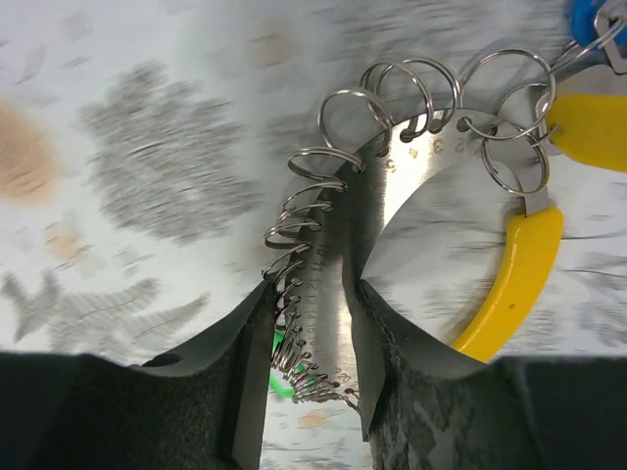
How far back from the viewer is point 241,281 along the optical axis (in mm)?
156

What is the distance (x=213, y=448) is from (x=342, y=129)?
89 mm

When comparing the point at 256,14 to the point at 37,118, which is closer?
the point at 256,14

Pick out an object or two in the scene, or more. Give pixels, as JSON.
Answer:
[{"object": "keyring", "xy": [396, 176]}]

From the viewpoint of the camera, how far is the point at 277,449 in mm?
242

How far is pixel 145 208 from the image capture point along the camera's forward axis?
0.449ft

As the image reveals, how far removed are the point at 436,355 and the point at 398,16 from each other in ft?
0.272

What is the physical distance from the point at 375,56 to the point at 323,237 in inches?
2.41

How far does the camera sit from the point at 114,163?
0.416 feet

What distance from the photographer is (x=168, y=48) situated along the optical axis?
0.344 ft

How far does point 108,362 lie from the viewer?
1.49 inches

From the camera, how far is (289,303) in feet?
0.518

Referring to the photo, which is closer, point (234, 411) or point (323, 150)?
point (234, 411)

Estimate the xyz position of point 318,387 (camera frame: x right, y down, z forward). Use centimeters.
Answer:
(0.1, 7.2, 18.7)

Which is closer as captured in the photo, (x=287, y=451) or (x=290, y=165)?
(x=290, y=165)

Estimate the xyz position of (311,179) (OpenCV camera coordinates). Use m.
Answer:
(-0.002, -0.020, 0.126)

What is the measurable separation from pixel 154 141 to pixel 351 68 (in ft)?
0.214

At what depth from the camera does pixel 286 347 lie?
17.3 centimetres
